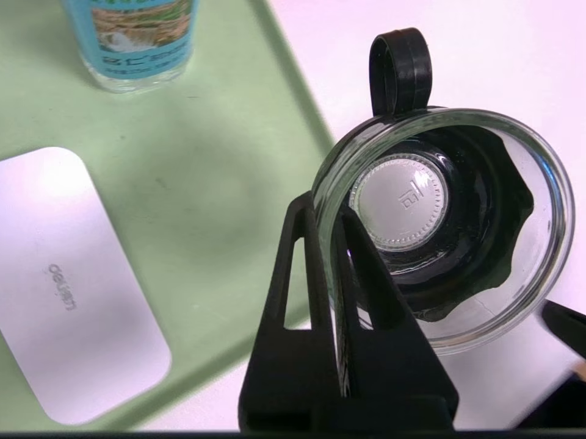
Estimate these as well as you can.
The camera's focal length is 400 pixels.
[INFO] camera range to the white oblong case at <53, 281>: 7.0in.
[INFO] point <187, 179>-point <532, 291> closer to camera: Point <532, 291>.
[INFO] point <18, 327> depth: 6.8in.
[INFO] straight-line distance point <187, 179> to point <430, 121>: 5.6in.
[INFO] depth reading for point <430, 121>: 5.9in.
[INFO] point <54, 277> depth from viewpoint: 7.0in.
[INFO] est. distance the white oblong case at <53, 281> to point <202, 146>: 4.3in.
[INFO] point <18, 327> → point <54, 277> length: 1.0in.
